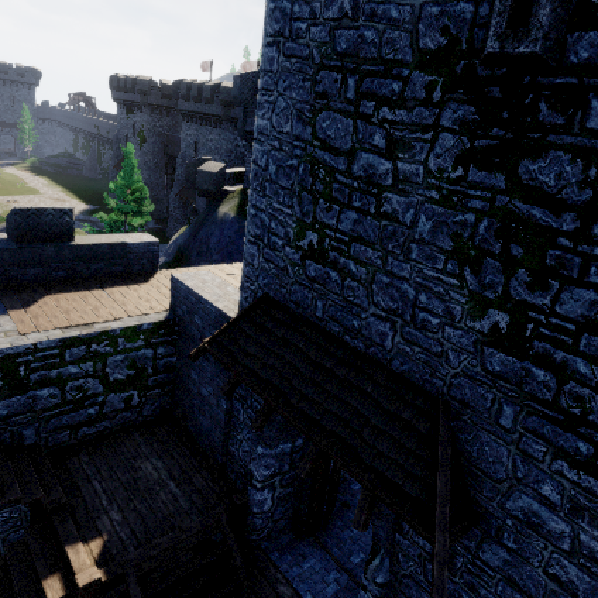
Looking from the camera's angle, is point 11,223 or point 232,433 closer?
point 232,433

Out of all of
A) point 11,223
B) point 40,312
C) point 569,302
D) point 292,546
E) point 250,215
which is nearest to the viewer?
point 569,302

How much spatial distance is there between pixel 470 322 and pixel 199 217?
26182mm

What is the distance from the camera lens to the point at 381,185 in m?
6.33

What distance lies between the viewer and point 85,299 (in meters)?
12.4

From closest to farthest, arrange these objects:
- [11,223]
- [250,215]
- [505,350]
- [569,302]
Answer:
[569,302] < [505,350] < [250,215] < [11,223]

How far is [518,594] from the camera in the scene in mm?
5581

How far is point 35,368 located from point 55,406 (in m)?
1.10

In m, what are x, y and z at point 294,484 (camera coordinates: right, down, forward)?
(-0.03, 4.08, 10.40)

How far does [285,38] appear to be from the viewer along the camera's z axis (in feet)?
24.5

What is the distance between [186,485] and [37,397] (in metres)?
3.74

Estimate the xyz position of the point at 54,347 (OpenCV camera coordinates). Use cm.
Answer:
(-512, 98, 1043)

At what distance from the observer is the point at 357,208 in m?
6.76

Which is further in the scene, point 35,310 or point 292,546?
point 35,310

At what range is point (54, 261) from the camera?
43.0 feet

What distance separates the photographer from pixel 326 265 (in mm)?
7496

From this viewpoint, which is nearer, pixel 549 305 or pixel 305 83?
pixel 549 305

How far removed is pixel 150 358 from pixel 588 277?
1023 centimetres

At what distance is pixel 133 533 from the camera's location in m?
9.47

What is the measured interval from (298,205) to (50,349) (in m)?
6.39

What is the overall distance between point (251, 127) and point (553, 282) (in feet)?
84.0

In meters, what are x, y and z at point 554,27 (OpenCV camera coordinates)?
(2.61, -2.78, 4.16)

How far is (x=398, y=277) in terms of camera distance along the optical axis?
6331 mm
